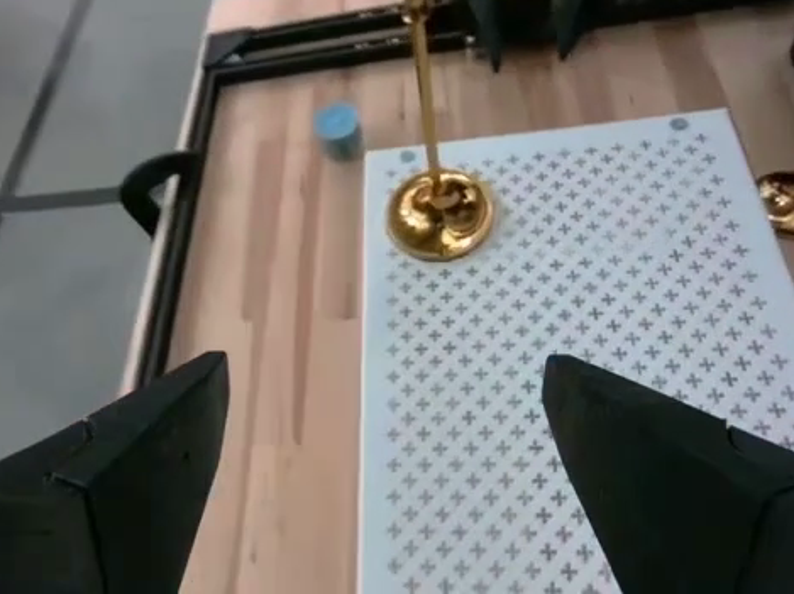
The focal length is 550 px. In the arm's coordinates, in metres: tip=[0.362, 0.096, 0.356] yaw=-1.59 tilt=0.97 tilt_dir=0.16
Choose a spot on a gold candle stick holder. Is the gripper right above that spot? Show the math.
Gold candle stick holder: at (439, 215)
Spot straight below the gripper: (468, 551)
Gap right in the picture ≈ 0.006 m, after correcting for the viewing angle (in raw pixels, the point is left of the landing spot)
Gap up in the picture ≈ 0.185 m
Picture right, in the arm's axes = (cos(yaw), sin(yaw)) = (cos(-1.59), sin(-1.59)) = (-0.019, -1.000)
Picture up, in the arm's axes = (-sin(yaw), cos(yaw)) = (1.000, -0.019)
Move = gap right * picture right + gap up * picture up = 0.006 * (-0.019, -1.000) + 0.185 * (1.000, -0.019) = (0.185, -0.010) m
Goal = tip + move = (0.362, 0.096) + (0.185, -0.010) = (0.547, 0.086) m
Length of the move = sqrt(0.185^2 + (-0.010)^2) = 0.185 m
Lined up (within 0.02 m)? 0.185 >= 0.02, so no
